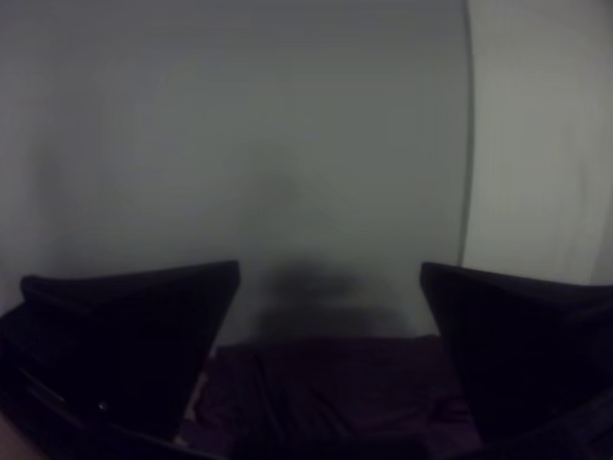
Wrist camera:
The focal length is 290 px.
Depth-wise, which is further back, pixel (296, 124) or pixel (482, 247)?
Pixel (482, 247)
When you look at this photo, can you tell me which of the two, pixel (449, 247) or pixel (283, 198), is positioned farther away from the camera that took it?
Pixel (449, 247)
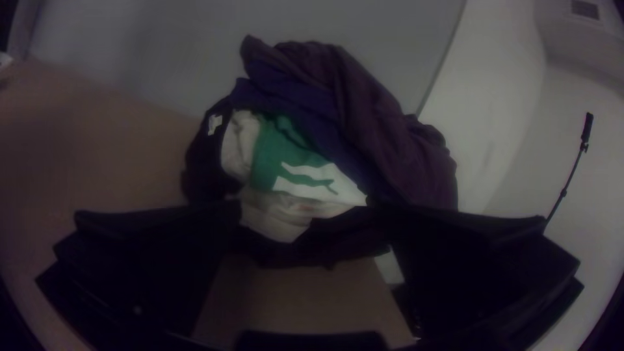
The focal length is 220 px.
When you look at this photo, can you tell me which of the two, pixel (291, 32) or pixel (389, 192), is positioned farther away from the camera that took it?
Pixel (291, 32)
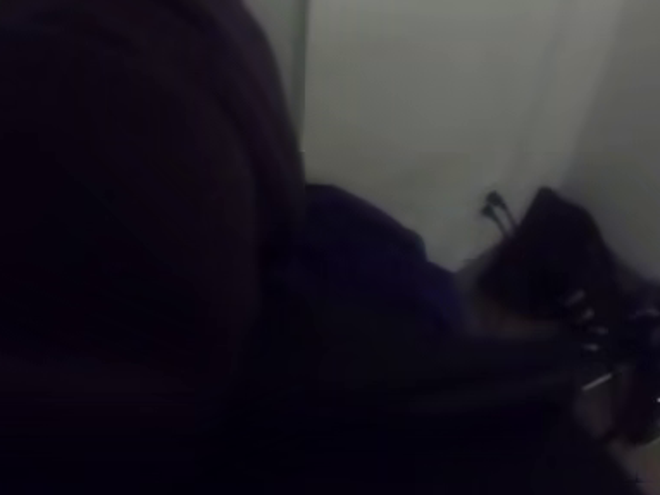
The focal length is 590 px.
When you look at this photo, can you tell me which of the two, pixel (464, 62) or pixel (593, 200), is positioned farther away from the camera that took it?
Pixel (593, 200)
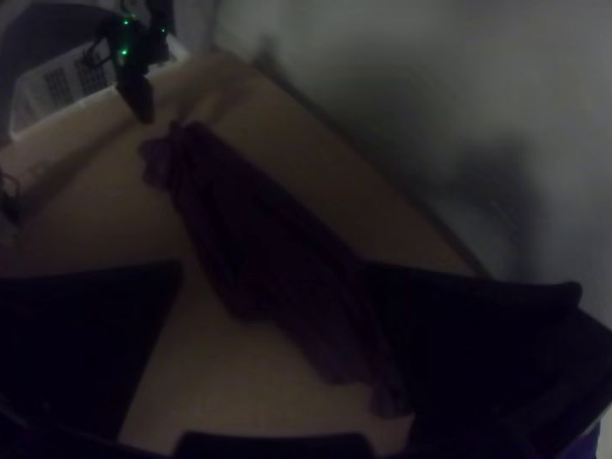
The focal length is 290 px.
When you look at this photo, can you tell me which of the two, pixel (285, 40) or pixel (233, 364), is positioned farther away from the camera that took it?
Pixel (285, 40)
